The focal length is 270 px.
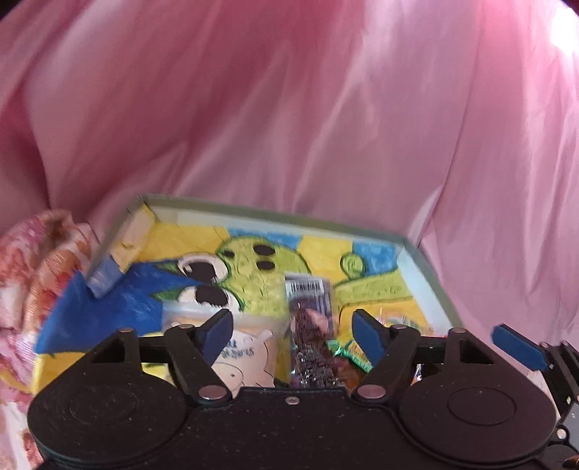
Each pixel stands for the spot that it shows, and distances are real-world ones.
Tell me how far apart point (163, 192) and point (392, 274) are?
29.2 cm

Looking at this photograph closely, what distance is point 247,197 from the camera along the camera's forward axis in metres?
0.320

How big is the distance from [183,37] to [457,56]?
0.945 feet

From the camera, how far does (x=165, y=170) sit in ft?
0.970

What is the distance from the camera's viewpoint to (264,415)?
0.053 meters

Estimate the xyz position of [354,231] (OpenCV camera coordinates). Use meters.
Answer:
(0.075, -0.022, 0.322)

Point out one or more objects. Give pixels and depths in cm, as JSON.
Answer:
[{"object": "shallow box", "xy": [275, 217], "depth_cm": 30.0}]

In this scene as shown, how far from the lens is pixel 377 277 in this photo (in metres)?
0.305

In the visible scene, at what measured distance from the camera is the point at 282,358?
0.173m

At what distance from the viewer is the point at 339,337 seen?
0.221 m

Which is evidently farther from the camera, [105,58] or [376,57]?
[376,57]

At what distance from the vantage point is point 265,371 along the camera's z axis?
0.510 ft

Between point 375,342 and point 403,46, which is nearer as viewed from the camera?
point 375,342

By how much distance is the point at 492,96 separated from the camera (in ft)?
0.887

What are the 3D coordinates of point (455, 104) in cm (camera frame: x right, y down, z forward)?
(17.7, -15.9, 22.4)

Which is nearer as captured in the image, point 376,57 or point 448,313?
point 376,57

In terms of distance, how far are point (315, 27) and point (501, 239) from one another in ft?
1.394

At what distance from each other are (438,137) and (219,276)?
27.4cm
